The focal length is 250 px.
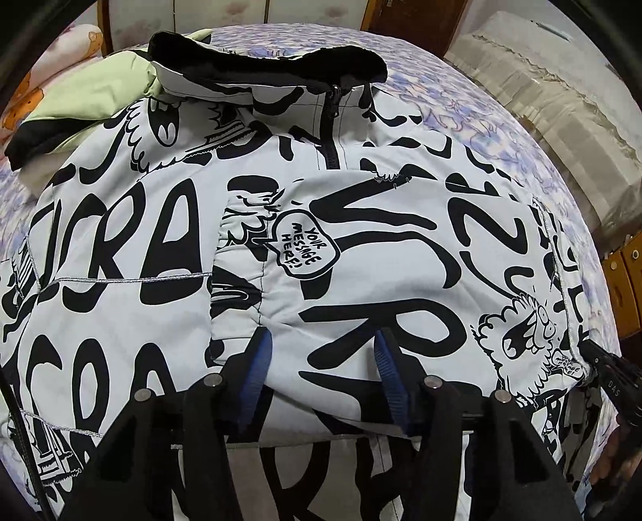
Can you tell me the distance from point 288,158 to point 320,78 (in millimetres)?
123

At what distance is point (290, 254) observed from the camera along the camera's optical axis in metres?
0.146

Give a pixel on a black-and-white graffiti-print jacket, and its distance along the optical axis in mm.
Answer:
(304,249), 150 mm

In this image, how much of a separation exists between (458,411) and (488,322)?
11.8cm

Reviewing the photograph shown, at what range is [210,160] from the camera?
0.179 m

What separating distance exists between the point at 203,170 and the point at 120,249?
91mm

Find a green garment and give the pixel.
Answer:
[92,92]

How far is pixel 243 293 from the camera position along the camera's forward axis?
12.8cm

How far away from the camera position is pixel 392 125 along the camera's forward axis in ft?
0.754

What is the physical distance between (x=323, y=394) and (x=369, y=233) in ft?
0.343

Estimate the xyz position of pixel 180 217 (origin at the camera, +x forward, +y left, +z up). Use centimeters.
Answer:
(15.4, 10.0, 3.9)

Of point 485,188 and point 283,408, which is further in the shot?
point 485,188

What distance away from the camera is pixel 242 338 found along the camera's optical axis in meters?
0.117

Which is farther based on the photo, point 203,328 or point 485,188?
point 485,188

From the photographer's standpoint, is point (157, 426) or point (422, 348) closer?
point (157, 426)

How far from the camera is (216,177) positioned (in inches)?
6.81

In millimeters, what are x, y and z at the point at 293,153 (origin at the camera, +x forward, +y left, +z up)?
(197, 23, 104)

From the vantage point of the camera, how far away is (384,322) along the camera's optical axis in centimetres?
13.6

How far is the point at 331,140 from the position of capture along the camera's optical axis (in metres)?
0.216
